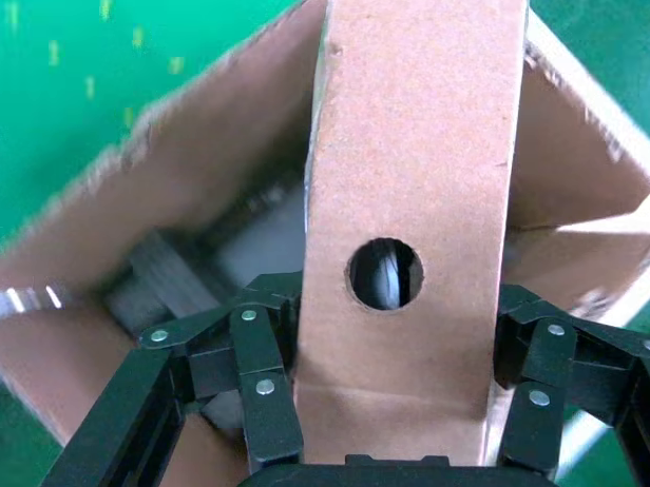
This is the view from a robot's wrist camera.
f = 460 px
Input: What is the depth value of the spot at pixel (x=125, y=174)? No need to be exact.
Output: 32 cm.
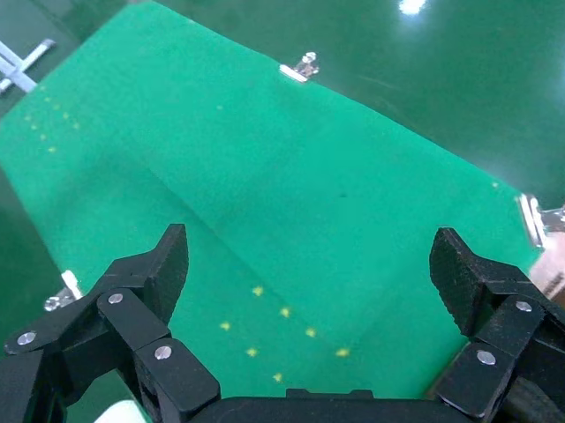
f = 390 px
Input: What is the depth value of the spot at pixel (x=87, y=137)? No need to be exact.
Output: 89 cm.
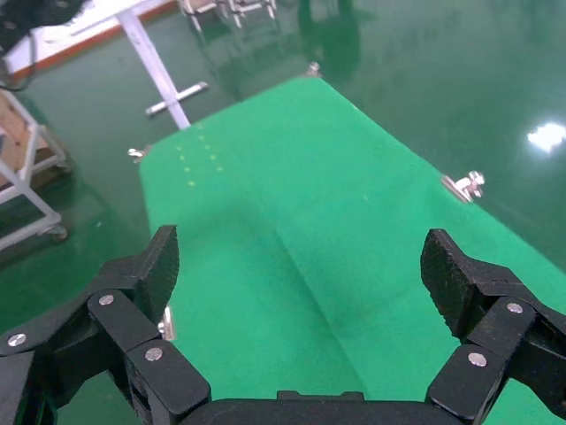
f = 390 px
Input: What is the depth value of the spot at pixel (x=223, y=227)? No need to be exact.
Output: 82 cm.
